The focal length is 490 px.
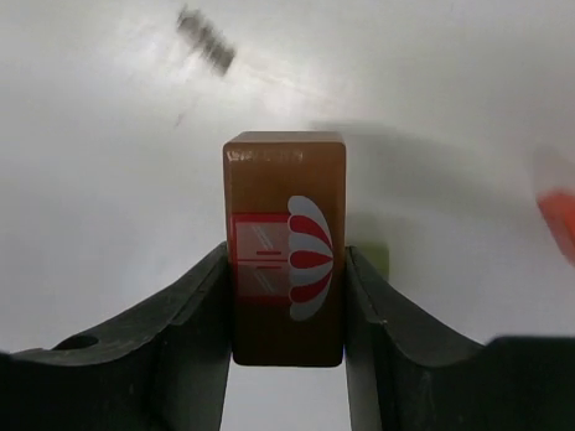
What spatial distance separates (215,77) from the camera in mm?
216

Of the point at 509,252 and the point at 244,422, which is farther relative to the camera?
the point at 244,422

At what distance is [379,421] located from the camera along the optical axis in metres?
0.069

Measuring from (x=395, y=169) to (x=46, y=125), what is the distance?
16.7 cm

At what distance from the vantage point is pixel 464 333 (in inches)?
8.71

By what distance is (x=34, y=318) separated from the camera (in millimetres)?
263

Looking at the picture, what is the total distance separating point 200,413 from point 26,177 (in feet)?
0.634

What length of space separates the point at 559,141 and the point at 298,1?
12.5cm

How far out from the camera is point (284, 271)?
0.400ft

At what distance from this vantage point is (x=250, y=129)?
21.8cm

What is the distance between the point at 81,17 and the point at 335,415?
0.224m

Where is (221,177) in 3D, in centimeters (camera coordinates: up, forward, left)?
(1.8, 22.6, 3.0)

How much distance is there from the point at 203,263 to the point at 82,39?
0.155 metres

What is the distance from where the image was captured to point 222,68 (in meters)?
0.215

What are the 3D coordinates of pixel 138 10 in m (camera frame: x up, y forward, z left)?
(0.092, 0.216, 0.067)

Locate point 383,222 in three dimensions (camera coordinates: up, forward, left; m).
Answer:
(-0.003, 0.217, -0.043)

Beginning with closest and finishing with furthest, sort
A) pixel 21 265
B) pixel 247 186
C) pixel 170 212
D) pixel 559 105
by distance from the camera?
pixel 247 186 → pixel 559 105 → pixel 170 212 → pixel 21 265

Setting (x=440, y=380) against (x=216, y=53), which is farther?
(x=216, y=53)

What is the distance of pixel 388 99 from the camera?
0.205 metres

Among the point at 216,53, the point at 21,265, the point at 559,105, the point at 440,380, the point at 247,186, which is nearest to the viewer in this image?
the point at 440,380

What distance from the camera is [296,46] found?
20.7 centimetres
